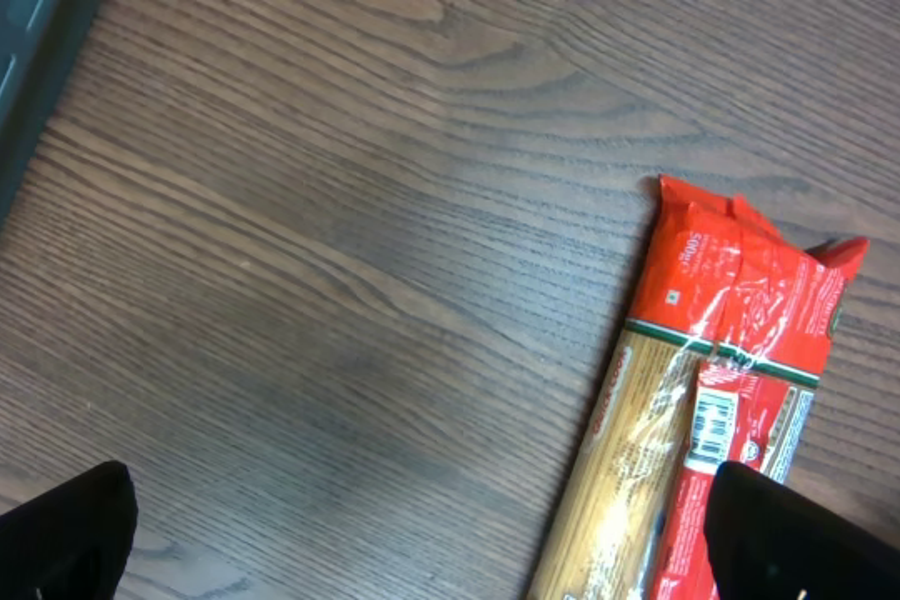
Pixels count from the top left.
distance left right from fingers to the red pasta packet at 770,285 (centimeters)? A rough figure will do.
right 14
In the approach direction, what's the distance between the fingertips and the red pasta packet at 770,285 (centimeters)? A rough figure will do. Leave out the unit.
13
